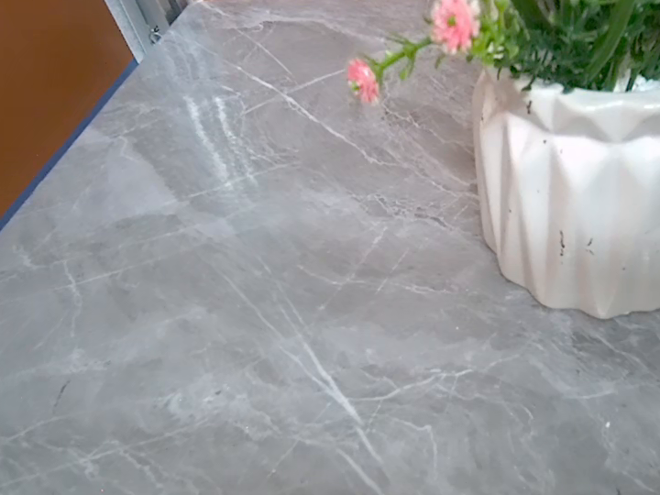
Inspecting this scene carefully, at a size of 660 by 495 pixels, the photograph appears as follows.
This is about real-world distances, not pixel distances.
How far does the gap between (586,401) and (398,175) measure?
13.3 cm

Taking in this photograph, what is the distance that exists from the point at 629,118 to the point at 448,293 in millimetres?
96

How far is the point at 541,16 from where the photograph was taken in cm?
14.7

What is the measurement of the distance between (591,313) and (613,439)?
0.04 meters

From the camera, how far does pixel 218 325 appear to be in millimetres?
245

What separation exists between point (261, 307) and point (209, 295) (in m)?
0.02

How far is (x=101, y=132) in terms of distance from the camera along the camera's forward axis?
361 mm

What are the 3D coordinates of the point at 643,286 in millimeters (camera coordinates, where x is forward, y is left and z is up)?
(185, -103, -12)

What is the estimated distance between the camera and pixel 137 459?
8.46 inches

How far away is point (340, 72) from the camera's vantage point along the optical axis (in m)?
0.35

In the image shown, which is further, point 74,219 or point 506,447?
point 74,219

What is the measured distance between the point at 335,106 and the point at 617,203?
189 millimetres

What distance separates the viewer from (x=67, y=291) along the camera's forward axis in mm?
280

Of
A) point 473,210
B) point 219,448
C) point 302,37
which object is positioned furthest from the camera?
point 302,37

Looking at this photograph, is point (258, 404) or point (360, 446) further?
point (258, 404)

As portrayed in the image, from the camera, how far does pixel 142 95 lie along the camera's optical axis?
0.38 metres

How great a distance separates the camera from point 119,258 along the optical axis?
11.26 inches

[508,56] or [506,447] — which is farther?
[506,447]

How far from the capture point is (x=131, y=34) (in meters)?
0.49

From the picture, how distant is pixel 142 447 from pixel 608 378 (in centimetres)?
15.2

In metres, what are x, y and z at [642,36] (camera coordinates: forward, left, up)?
(0.144, -0.079, 0.051)

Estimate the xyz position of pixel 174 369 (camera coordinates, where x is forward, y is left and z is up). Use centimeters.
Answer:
(23.6, 5.1, -4.1)

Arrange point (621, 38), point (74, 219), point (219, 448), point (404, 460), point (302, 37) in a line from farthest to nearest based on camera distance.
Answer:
1. point (302, 37)
2. point (74, 219)
3. point (219, 448)
4. point (404, 460)
5. point (621, 38)
